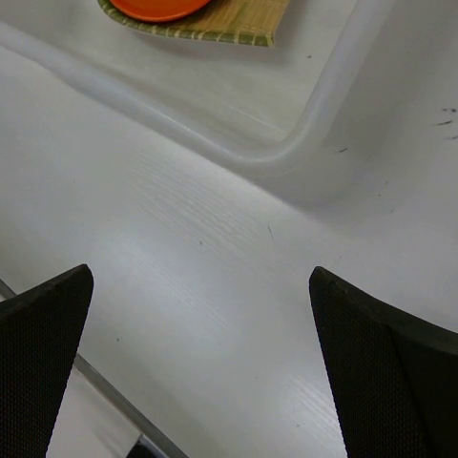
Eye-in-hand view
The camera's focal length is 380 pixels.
Figure out whether the woven tray at <226, 21> lies left or right of the hand.
=> right
How far does the TCP still need to travel forward to reach the level of the woven tray at <226, 21>? (Unit: cm) Number only.
=> 26.9
